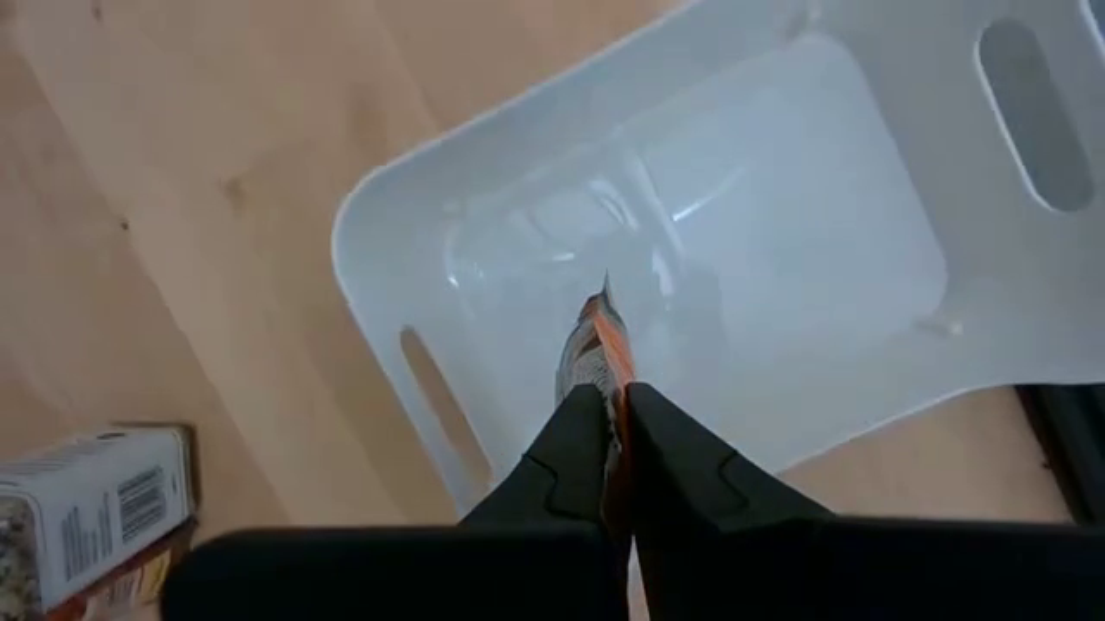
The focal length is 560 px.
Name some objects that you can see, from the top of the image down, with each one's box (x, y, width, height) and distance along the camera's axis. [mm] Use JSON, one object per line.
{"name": "white plastic tray", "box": [333, 0, 772, 509], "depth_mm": 213}
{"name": "white box with barcode", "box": [0, 426, 195, 185], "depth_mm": 194}

